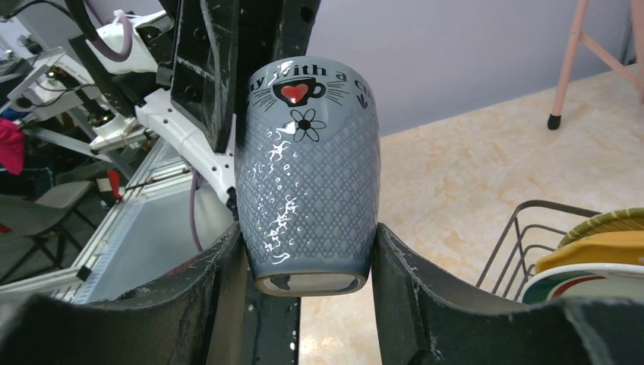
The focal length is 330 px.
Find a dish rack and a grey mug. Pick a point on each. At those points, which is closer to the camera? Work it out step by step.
Dish rack: pixel (517, 268), depth ≈ 42.6 cm
Grey mug: pixel (307, 153), depth ≈ 11.8 cm
Comparison: 11.8 < 42.6
Closer to the camera: grey mug
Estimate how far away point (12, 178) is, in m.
2.388
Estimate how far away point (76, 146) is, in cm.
242.7
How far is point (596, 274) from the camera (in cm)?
23.7
